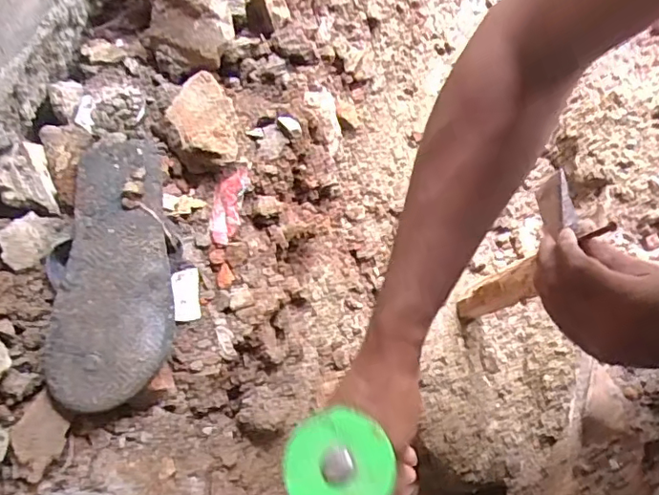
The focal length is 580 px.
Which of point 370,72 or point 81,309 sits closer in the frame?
point 81,309

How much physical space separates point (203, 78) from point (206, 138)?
84mm

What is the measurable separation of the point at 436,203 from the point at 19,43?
1.438ft

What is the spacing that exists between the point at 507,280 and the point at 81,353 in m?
0.405

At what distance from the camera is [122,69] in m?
0.689

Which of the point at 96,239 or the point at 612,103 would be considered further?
the point at 612,103

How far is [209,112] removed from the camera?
63.4 cm

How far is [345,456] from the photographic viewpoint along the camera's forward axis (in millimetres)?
391

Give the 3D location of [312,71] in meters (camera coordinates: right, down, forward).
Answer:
(-0.021, -0.217, 0.711)

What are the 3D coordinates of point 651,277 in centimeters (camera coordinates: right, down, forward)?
(23.7, 2.2, 42.4)

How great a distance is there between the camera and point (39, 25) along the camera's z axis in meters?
0.575

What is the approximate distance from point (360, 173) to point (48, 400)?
45.9cm

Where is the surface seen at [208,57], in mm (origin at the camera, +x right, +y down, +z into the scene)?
(-137, -215, 654)

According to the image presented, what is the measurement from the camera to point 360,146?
2.607ft

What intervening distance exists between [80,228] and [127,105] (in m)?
0.162

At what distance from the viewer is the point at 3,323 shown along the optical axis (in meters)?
0.548

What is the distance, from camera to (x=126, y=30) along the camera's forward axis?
709 mm

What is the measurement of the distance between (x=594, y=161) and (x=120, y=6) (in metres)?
0.611

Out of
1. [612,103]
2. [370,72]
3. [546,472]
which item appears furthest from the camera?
[370,72]

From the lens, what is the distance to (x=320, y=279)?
2.284 ft

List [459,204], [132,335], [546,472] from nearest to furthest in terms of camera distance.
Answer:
[459,204]
[132,335]
[546,472]

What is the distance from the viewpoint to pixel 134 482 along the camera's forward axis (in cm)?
51.2

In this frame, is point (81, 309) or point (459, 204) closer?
point (459, 204)
